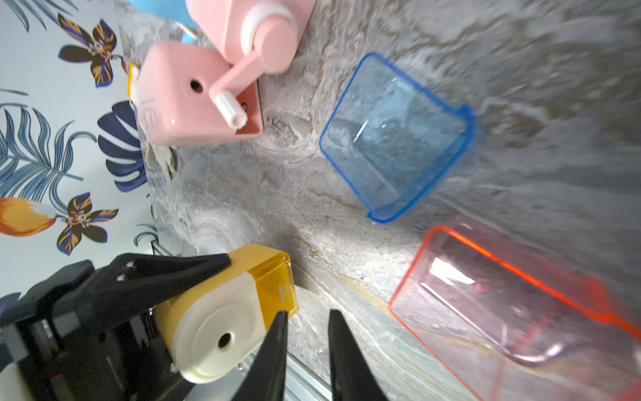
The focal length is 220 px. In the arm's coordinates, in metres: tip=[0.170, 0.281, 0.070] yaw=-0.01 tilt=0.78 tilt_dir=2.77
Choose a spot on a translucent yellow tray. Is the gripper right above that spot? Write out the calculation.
Translucent yellow tray: at (279, 288)
Going straight down, the gripper lands at: (381, 267)
Offset right in the image ≈ -0.062 m
Offset up in the image ≈ -0.028 m
Image right, in the arm's axes = (cos(yaw), sin(yaw)) = (cos(-0.01), sin(-0.01)) = (1.000, -0.010)
Image up, in the arm's axes = (-sin(yaw), cos(yaw)) = (0.010, 1.000)
Move = offset right × image right + offset up × image up = -0.062 × (1.000, -0.010) + (-0.028) × (0.010, 1.000) = (-0.062, -0.027) m
Goal = tip + move = (0.170, 0.281) + (-0.062, -0.027) = (0.108, 0.254) m
Length of the move = √((-0.062)² + (-0.027)²) = 0.068 m
Lined up (within 0.02 m)? 0.068 ≥ 0.02, so no
